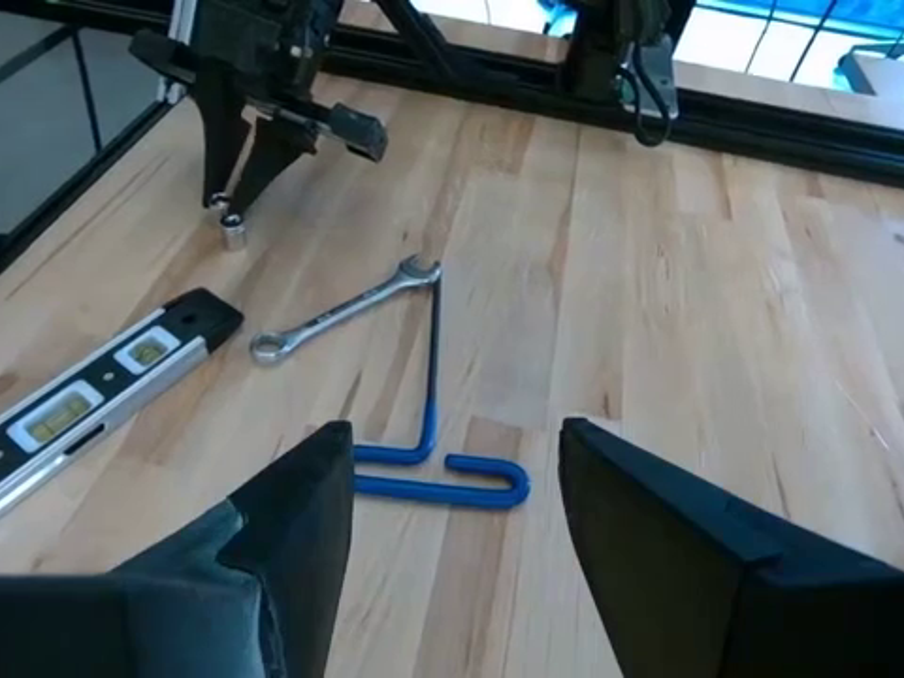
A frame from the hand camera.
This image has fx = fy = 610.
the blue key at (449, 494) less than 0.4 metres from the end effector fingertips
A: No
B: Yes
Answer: B
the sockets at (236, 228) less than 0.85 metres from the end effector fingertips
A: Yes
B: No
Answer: A
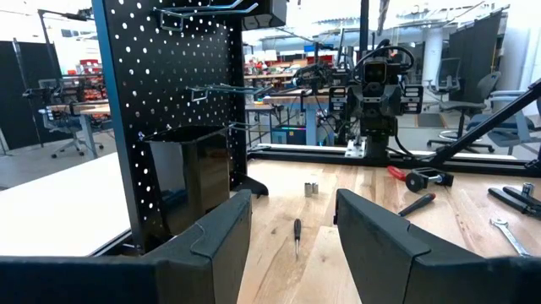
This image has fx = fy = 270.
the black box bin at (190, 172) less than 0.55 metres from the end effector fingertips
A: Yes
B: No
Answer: A
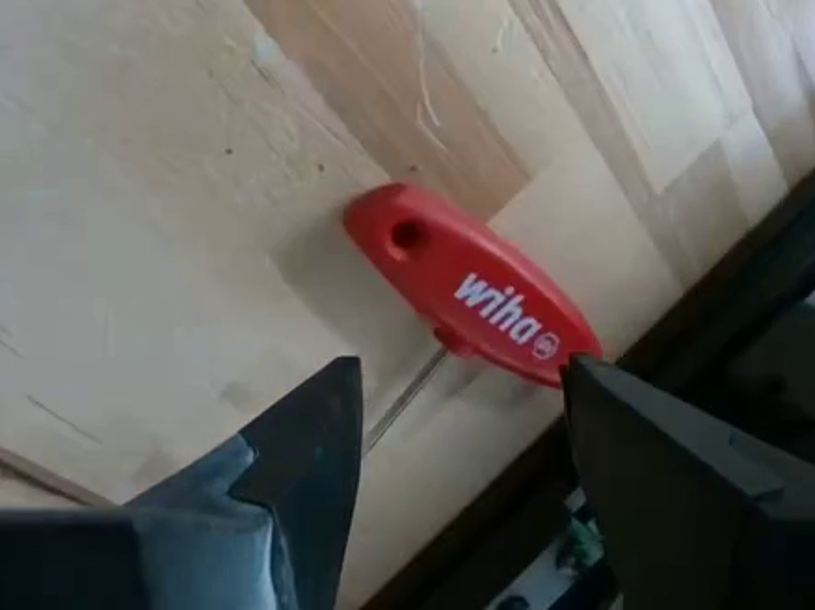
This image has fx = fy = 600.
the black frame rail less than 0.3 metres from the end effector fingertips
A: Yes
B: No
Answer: A
